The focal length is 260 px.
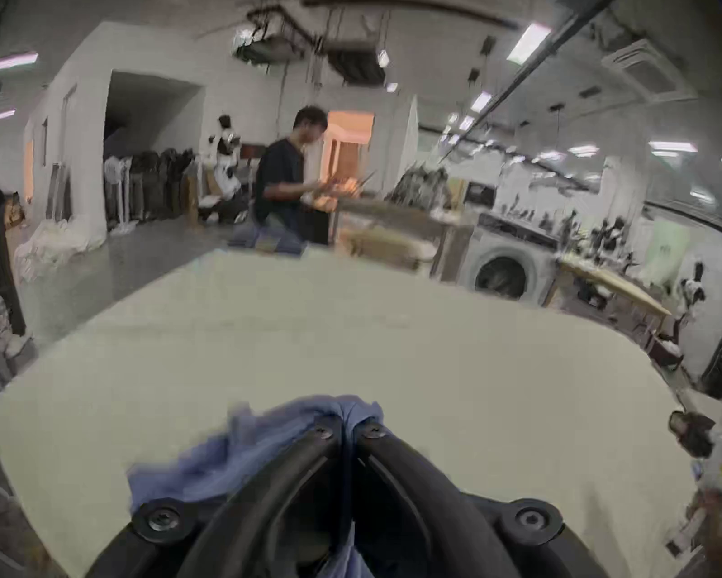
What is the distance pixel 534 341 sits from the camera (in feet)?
2.310

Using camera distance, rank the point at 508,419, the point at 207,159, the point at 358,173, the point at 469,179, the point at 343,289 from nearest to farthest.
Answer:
1. the point at 508,419
2. the point at 343,289
3. the point at 207,159
4. the point at 358,173
5. the point at 469,179

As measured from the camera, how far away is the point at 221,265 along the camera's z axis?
0.703m

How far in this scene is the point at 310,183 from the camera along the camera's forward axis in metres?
1.545

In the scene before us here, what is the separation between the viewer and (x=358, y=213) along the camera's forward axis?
5.346 ft

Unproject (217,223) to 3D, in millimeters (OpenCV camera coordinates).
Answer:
(-1992, -946, 3182)

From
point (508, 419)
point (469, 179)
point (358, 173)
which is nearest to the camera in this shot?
point (508, 419)

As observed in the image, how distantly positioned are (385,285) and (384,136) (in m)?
5.870

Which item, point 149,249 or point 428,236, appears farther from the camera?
point 149,249

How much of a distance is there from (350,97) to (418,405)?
676.6 centimetres

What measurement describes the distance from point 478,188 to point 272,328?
26.661ft

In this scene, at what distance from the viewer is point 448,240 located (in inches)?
64.16

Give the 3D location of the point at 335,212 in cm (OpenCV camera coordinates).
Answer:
(-17.4, -53.8, 174.4)

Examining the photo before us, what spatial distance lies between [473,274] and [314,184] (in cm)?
112.7

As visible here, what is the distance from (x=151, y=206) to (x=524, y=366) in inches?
206.64

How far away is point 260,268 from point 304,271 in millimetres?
137

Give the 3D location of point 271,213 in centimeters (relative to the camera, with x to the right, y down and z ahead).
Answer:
(-54.6, -46.8, 148.2)

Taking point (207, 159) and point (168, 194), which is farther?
point (168, 194)

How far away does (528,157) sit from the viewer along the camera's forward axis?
6.251 meters

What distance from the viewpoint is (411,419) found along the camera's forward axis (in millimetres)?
383

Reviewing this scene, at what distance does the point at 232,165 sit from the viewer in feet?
10.152

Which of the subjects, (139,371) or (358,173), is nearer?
(139,371)

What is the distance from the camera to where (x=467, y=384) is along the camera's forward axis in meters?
0.481
